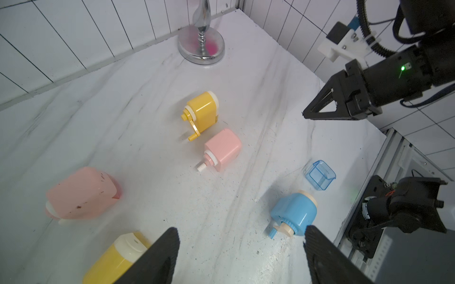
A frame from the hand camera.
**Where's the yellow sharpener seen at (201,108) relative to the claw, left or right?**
Left.

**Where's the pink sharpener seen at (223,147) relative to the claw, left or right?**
Left.

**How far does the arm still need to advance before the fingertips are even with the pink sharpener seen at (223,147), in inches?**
About 8.5 in.

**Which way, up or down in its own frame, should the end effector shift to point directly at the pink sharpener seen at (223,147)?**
Down.

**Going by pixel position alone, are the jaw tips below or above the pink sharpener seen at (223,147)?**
Below.

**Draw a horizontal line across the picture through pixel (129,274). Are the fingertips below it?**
No.

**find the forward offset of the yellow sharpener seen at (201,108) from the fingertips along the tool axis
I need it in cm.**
About 27.3 cm.

